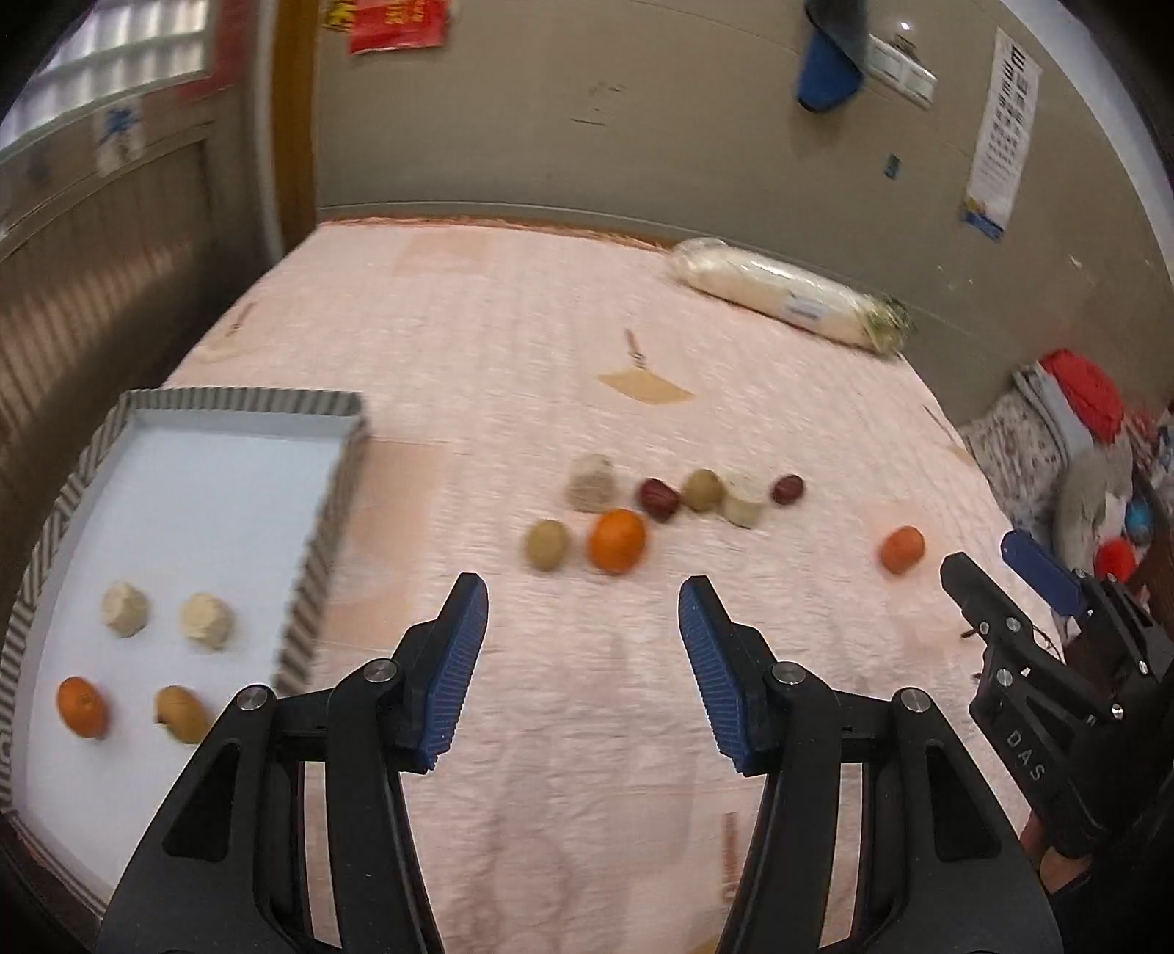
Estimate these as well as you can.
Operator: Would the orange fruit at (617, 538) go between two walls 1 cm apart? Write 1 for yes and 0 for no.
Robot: 0
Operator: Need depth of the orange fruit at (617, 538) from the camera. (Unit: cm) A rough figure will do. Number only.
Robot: 22
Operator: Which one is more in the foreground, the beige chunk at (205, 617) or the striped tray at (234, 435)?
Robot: beige chunk
